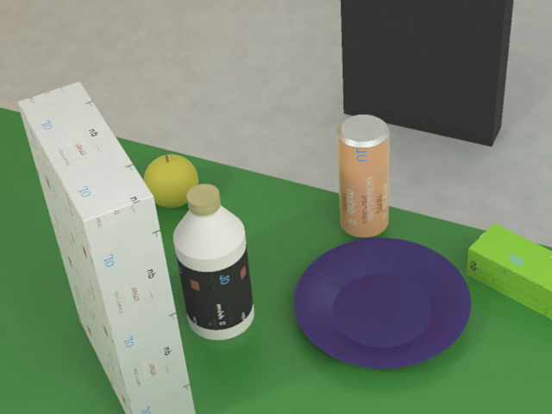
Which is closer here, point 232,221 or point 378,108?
point 232,221

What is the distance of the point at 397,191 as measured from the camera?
260.1 cm

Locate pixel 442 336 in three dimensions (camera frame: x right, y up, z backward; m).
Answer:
(0.160, -0.125, -1.020)

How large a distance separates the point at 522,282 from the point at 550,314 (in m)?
0.042

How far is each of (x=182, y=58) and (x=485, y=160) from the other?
3.156ft

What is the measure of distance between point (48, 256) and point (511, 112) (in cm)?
188.6

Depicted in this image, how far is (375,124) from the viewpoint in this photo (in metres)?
1.077

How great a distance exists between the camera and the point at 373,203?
1109mm

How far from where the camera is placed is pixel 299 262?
3.696 feet

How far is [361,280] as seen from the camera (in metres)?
1.096

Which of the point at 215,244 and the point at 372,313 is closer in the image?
the point at 215,244

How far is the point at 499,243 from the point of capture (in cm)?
107.2

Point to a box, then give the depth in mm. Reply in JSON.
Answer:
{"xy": [109, 250], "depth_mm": 809}

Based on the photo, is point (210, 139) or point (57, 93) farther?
point (210, 139)

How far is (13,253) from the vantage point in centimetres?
116.6

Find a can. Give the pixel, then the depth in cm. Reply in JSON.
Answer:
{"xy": [363, 175], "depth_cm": 108.2}

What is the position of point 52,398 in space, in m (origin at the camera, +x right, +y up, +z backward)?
(-0.215, -0.184, -1.013)

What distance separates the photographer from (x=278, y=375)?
1.016m

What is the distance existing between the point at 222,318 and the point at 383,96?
1.786 metres
